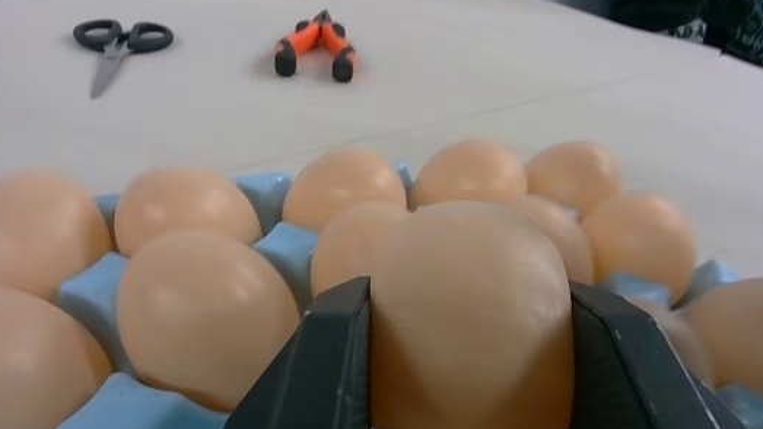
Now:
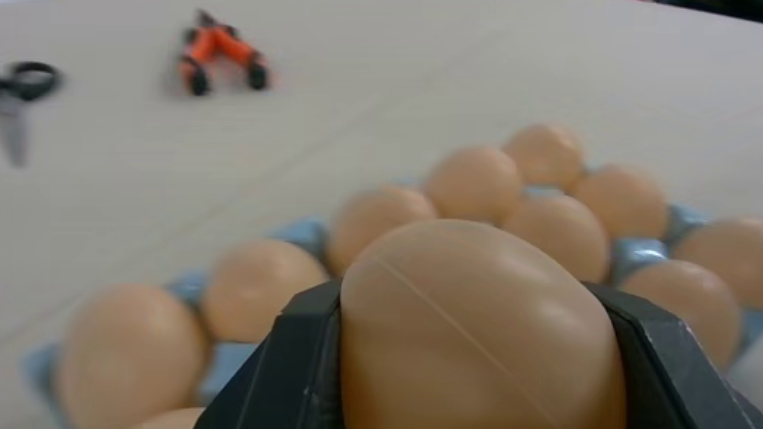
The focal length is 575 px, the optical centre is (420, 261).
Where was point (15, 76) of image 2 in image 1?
[136, 32]
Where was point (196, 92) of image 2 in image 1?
[281, 73]
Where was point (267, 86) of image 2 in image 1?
[351, 80]
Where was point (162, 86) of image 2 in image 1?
[256, 64]
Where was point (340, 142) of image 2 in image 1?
[392, 139]
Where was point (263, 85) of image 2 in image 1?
[348, 79]
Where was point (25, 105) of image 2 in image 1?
[131, 55]
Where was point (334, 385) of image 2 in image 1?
on the gripper
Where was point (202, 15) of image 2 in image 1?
[323, 13]
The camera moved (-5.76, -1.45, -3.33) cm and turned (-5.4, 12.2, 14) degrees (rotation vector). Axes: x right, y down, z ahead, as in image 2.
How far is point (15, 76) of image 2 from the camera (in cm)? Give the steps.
In image 1: (136, 32)
Lens distortion: too large to triangulate
Depth ≈ 38.2 cm
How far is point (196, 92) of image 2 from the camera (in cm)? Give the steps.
In image 1: (281, 73)
Lens distortion: small
With the camera's turn undone = (281, 73) rotated by (5.4, -12.2, -14) degrees = (80, 52)
Parallax in x = 80 - 196 = -116 px
Pixels from centre = 80 - 420 = -340 px
Depth = (focal length × move right - pixels from centre × move ahead) / parallax = (575 × (-5.76) - (-340) × (-3.33)) / (-116) = (-3312 - 1132.2) / (-116) = -4444.2 / (-116) = 38.3 cm
